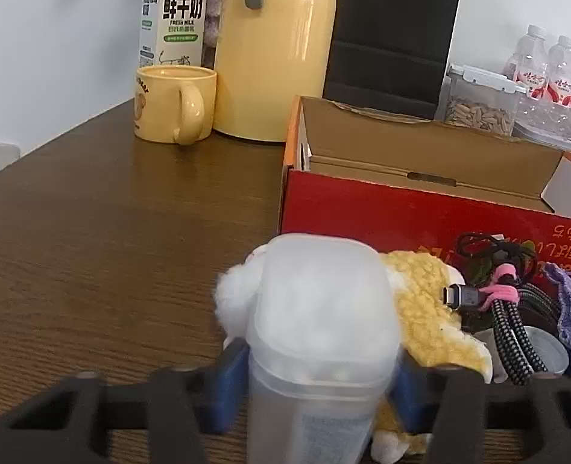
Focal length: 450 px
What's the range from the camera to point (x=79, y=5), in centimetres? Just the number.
71.2
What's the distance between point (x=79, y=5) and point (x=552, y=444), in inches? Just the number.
35.9
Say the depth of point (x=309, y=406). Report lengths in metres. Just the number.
0.120
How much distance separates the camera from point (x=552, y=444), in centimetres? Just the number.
6.1
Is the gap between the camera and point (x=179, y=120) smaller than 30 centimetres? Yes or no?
No.
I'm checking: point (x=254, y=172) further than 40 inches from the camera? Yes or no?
No.
